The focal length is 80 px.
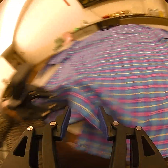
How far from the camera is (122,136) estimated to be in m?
0.055

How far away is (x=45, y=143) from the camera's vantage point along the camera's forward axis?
0.155 ft

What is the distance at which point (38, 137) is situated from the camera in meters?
0.059

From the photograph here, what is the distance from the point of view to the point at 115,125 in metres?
0.072

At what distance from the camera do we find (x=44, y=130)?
62 mm

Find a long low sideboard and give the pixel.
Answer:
(129, 18)

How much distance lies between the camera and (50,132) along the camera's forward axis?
61 millimetres

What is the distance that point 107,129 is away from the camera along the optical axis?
0.069m

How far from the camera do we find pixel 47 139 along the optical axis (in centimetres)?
5.2

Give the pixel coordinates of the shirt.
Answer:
(129, 71)

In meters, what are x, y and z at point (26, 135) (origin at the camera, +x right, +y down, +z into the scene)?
(-0.056, 0.050, 0.049)
